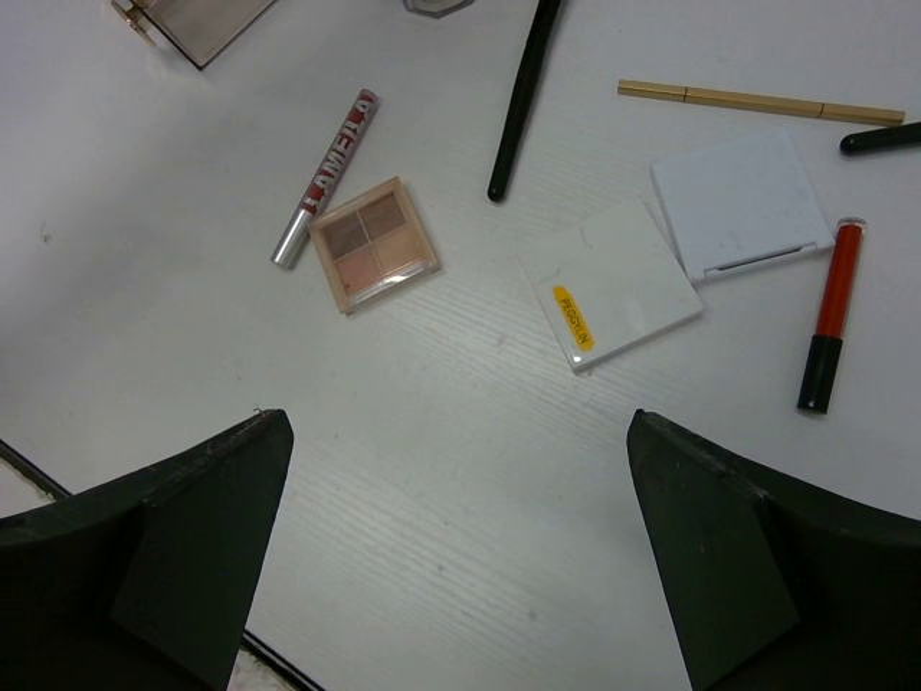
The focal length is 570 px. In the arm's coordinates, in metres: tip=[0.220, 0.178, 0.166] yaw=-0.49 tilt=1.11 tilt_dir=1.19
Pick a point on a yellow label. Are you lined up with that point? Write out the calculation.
Yellow label: at (573, 317)
Where the gripper would land, going straight down: (530, 453)
Offset right in the image: about 0.027 m
Offset up in the image: about 0.072 m
Image right, in the arm's axes = (cos(yaw), sin(yaw)) = (cos(-0.49), sin(-0.49)) = (0.882, -0.471)
Image up, in the arm's axes = (-sin(yaw), cos(yaw)) = (0.471, 0.882)
Move = offset right * image right + offset up * image up = 0.027 * (0.882, -0.471) + 0.072 * (0.471, 0.882) = (0.058, 0.051) m
Target = tip + move = (0.220, 0.178) + (0.058, 0.051) = (0.278, 0.229) m
Distance to move = sqrt(0.058^2 + 0.051^2) = 0.077 m
Lined up (within 0.02 m)? 0.077 >= 0.02, so no
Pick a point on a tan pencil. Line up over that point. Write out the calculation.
Tan pencil: at (667, 92)
Where the gripper would land, going straight down: (530, 453)
Offset right in the image: about 0.090 m
Offset up in the image: about 0.208 m
Image right, in the arm's axes = (cos(yaw), sin(yaw)) = (cos(-0.49), sin(-0.49)) = (0.882, -0.471)
Image up, in the arm's axes = (-sin(yaw), cos(yaw)) = (0.471, 0.882)
Move = offset right * image right + offset up * image up = 0.090 * (0.882, -0.471) + 0.208 * (0.471, 0.882) = (0.177, 0.141) m
Target = tip + move = (0.220, 0.178) + (0.177, 0.141) = (0.397, 0.319) m
Distance to move = sqrt(0.177^2 + 0.141^2) = 0.226 m
Lined up before moving (within 0.02 m)? 0.226 >= 0.02, so no
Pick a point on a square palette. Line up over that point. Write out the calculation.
Square palette: at (371, 244)
Where the gripper would land, going straight down: (530, 453)
Offset right in the image: about -0.093 m
Offset up in the image: about 0.130 m
Image right, in the arm's axes = (cos(yaw), sin(yaw)) = (cos(-0.49), sin(-0.49)) = (0.882, -0.471)
Image up, in the arm's axes = (-sin(yaw), cos(yaw)) = (0.471, 0.882)
Move = offset right * image right + offset up * image up = -0.093 * (0.882, -0.471) + 0.130 * (0.471, 0.882) = (-0.021, 0.158) m
Target = tip + move = (0.220, 0.178) + (-0.021, 0.158) = (0.199, 0.336) m
Distance to move = sqrt((-0.021)^2 + 0.158^2) = 0.159 m
Lined up before moving (within 0.02 m)? 0.159 >= 0.02, so no
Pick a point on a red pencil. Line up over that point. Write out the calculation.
Red pencil: at (823, 359)
Where the gripper would land, going straight down: (530, 453)
Offset right in the image: about 0.147 m
Offset up in the image: about 0.042 m
Image right, in the arm's axes = (cos(yaw), sin(yaw)) = (cos(-0.49), sin(-0.49)) = (0.882, -0.471)
Image up, in the arm's axes = (-sin(yaw), cos(yaw)) = (0.471, 0.882)
Move = offset right * image right + offset up * image up = 0.147 * (0.882, -0.471) + 0.042 * (0.471, 0.882) = (0.149, -0.032) m
Target = tip + move = (0.220, 0.178) + (0.149, -0.032) = (0.369, 0.146) m
Distance to move = sqrt(0.149^2 + (-0.032)^2) = 0.152 m
Lined up before moving (within 0.02 m)? 0.152 >= 0.02, so no
